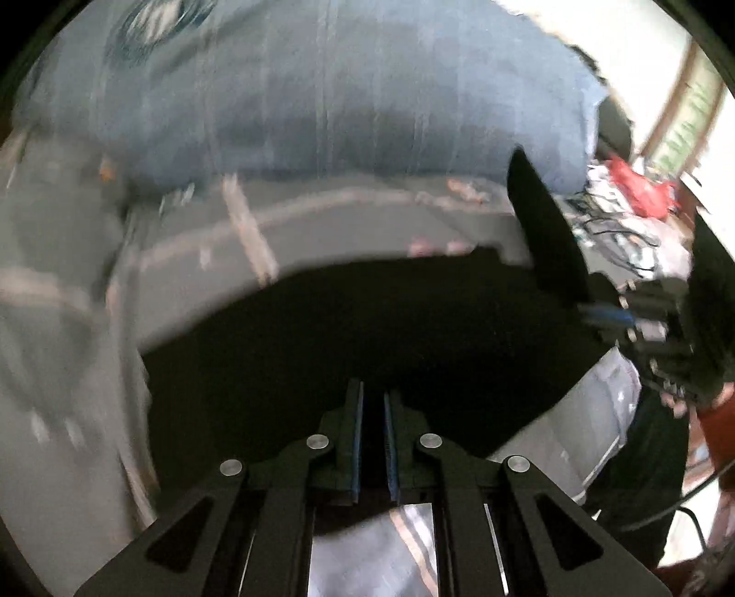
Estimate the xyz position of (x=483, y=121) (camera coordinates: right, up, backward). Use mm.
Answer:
(189, 321, -371)

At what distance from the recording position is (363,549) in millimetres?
103

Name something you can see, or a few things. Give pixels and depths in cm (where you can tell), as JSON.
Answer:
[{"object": "grey bedsheet", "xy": [69, 368]}, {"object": "big blue plaid pillow", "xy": [322, 92], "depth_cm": 26.8}]

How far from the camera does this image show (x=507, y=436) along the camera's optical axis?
0.137m

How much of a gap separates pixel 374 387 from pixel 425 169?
336 millimetres

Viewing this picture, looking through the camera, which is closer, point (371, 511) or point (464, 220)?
point (371, 511)

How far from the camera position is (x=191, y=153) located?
25.0 centimetres

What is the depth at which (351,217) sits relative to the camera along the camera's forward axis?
238 millimetres

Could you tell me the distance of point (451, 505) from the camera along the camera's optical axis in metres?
0.051

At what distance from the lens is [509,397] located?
0.482 feet

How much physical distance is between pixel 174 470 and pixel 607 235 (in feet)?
2.302

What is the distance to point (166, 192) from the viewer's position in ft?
0.758

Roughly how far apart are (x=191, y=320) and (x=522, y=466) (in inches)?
7.15

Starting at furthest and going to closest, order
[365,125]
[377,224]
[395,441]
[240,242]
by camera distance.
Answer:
[365,125] → [377,224] → [240,242] → [395,441]

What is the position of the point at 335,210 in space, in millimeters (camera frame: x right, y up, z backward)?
(-33, 92, -242)

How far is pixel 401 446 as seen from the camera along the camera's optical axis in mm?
78

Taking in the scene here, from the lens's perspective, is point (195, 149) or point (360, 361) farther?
point (195, 149)

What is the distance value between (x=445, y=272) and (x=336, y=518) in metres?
0.167
